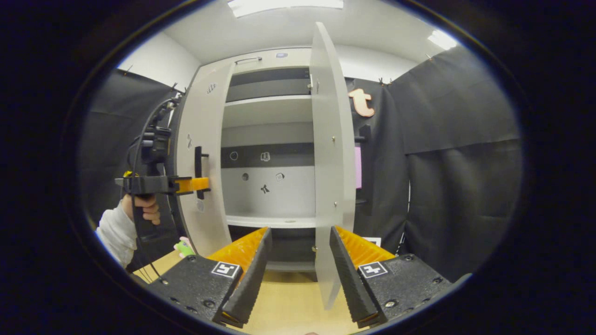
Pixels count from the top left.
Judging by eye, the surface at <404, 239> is 90 centimetres from the camera.
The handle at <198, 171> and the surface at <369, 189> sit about 40 centimetres from each other.
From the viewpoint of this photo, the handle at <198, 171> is 34 centimetres away.
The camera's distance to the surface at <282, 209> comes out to 73 centimetres.
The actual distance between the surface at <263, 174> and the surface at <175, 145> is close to 44 centimetres.
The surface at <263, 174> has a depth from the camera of 72 centimetres.
